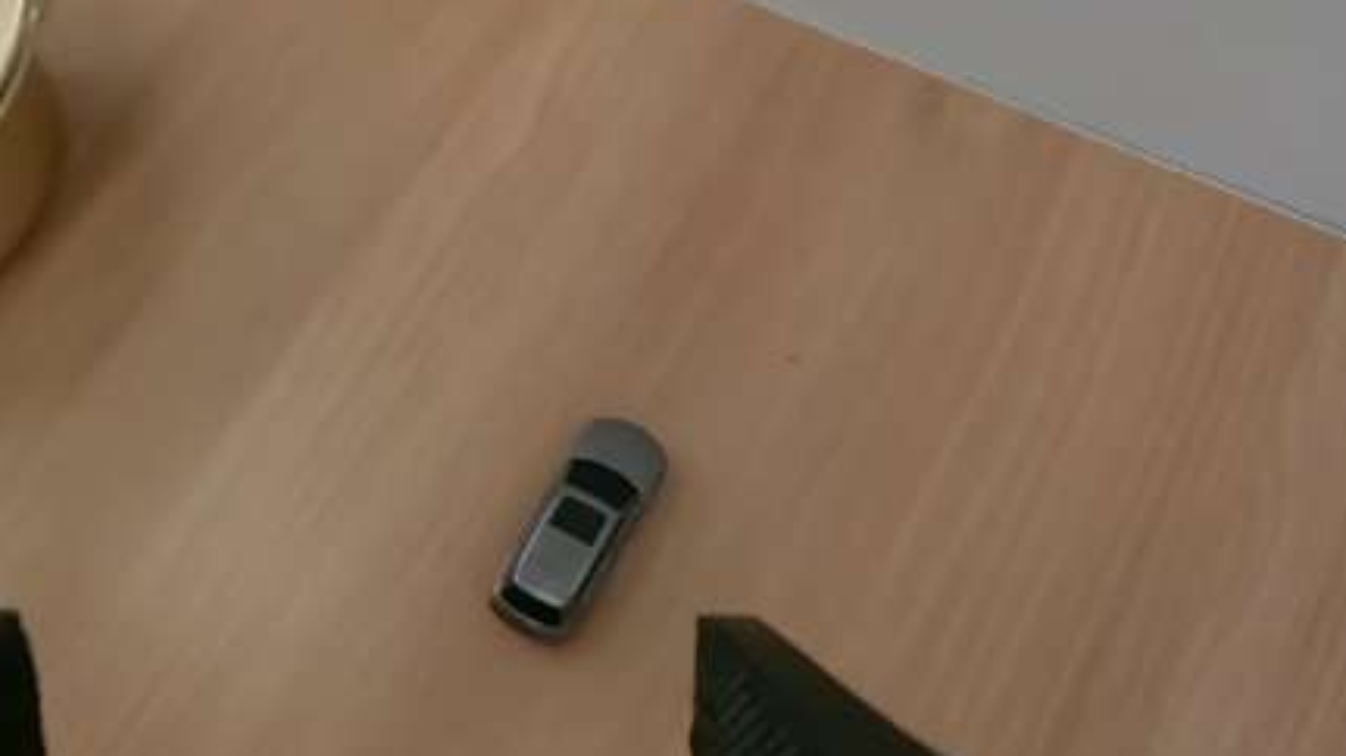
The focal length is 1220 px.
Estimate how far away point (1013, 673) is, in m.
0.321
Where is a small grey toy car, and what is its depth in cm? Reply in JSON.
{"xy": [560, 563], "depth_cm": 32.4}
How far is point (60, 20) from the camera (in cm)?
45.7
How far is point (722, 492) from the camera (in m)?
0.351
